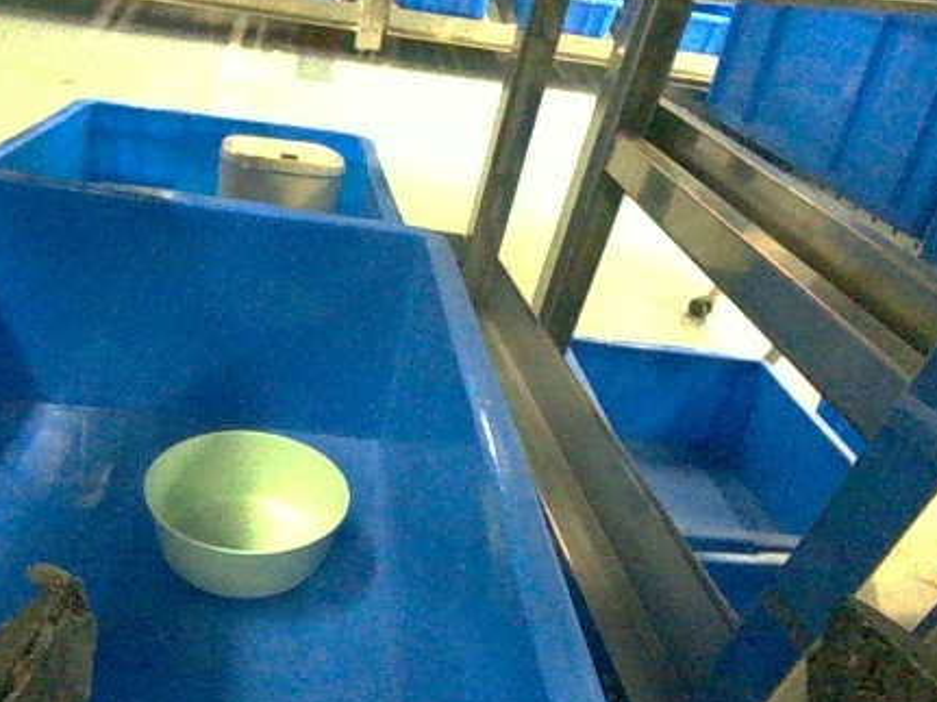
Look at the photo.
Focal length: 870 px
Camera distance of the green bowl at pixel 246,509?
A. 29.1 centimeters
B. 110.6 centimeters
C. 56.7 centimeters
C
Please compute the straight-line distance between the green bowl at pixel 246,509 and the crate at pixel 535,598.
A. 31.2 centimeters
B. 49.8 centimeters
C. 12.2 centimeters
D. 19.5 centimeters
A
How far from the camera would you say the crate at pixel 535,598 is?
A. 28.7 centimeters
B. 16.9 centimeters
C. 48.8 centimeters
A
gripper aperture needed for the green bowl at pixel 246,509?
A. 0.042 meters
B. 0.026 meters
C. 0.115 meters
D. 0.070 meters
C
